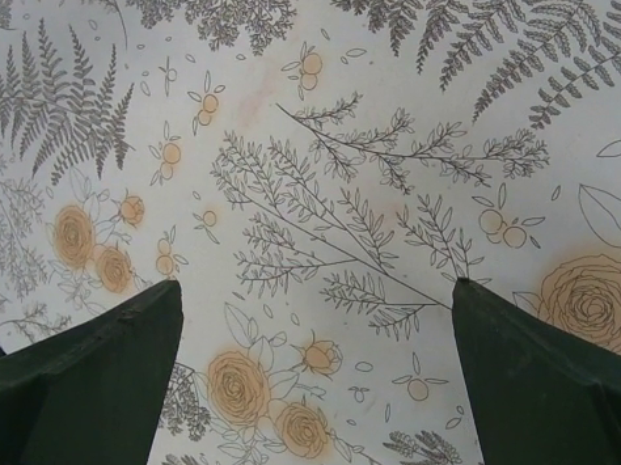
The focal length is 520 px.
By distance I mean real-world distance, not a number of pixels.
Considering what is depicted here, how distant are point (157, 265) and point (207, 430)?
0.094 m

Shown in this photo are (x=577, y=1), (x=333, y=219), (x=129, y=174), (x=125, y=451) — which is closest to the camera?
(x=125, y=451)

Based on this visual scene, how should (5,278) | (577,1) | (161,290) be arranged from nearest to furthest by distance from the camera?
(161,290)
(577,1)
(5,278)

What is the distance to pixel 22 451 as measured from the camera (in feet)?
0.235

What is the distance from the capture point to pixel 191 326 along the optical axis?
0.279 m

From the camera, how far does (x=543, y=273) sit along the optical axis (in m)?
0.189

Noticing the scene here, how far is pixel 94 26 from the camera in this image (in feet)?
0.991

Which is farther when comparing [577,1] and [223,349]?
[223,349]

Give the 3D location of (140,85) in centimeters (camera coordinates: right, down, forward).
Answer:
(-9.4, -8.2, 28.6)

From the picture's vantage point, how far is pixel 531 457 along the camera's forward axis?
93 mm

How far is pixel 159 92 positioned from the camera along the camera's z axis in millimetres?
280

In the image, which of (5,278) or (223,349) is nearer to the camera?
(223,349)

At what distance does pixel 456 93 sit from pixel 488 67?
0.015 meters

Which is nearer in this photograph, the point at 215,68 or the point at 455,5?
the point at 455,5

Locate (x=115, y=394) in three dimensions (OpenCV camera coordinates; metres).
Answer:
(-0.038, 0.032, 0.103)

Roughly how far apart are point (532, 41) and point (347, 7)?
0.079 m

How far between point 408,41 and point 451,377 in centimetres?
13.9

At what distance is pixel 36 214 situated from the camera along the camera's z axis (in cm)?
34.2

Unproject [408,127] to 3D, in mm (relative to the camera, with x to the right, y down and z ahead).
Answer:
(40, -43, 211)

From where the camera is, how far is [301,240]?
0.240m

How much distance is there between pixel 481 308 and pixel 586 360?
36 mm

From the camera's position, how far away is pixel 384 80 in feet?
0.704

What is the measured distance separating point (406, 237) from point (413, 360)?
52 mm
